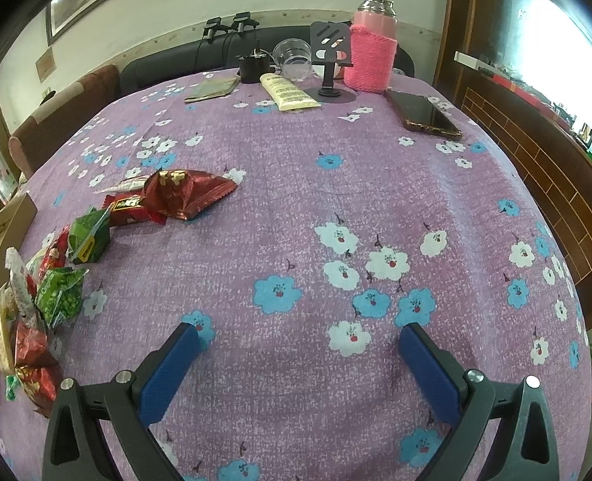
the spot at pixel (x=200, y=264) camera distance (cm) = 14
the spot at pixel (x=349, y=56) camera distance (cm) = 26
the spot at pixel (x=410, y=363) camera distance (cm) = 9
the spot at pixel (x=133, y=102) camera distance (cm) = 41
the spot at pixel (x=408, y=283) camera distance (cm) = 12
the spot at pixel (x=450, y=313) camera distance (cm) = 11
